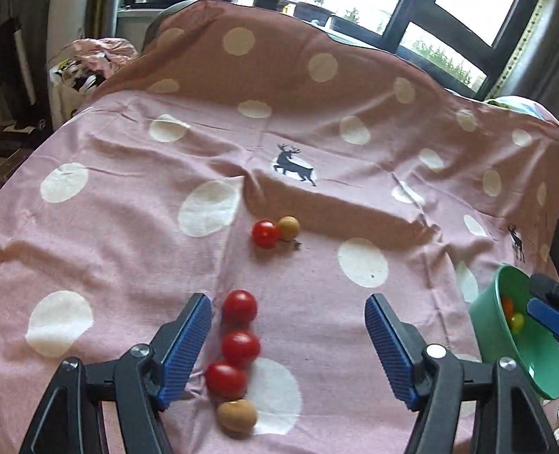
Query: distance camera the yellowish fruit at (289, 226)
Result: about 10.8 inches
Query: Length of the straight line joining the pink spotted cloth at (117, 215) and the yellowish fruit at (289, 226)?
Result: about 7.2 inches
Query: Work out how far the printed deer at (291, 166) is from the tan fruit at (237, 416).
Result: about 12.7 inches
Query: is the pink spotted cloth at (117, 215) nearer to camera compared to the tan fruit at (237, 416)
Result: no
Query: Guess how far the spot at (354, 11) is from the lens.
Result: about 35.4 inches
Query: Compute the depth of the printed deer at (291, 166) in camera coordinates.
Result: about 15.0 inches
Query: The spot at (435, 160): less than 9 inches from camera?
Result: no
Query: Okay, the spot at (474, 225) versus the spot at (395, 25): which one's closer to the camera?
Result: the spot at (474, 225)
